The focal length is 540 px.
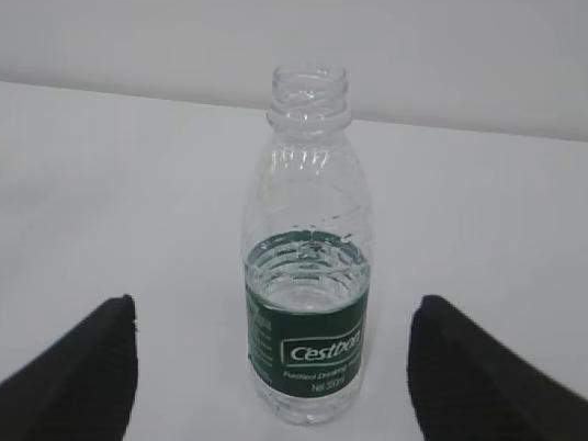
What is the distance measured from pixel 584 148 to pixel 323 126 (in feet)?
1.30

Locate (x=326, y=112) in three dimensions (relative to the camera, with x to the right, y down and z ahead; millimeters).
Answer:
(12, -41, 203)

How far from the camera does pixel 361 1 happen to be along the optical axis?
0.52 m

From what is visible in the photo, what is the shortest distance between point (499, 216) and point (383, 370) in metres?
0.18

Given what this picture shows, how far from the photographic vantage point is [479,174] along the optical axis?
1.556 feet

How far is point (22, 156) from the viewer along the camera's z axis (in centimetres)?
52.0

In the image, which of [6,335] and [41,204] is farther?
[41,204]

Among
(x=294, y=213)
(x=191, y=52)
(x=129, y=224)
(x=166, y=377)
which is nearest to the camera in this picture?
(x=294, y=213)

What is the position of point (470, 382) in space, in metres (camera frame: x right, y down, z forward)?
(0.030, 0.028, 0.095)

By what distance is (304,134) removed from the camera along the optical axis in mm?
204

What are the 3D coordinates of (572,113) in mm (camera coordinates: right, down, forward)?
(265, -102, 524)

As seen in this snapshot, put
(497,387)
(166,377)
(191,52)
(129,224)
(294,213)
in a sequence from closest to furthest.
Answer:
(497,387)
(294,213)
(166,377)
(129,224)
(191,52)

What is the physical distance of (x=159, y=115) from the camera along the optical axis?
1.938ft

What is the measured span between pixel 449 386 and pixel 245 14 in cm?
52.1

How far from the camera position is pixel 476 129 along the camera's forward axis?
22.05 inches

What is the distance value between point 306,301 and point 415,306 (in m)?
0.14

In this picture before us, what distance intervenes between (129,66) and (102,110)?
67mm

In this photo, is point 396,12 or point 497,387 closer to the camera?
point 497,387

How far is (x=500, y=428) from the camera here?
85 millimetres

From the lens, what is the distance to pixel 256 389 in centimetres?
28.7

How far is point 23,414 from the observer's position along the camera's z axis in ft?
0.25

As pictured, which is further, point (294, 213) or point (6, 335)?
point (6, 335)

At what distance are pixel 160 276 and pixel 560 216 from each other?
301 mm
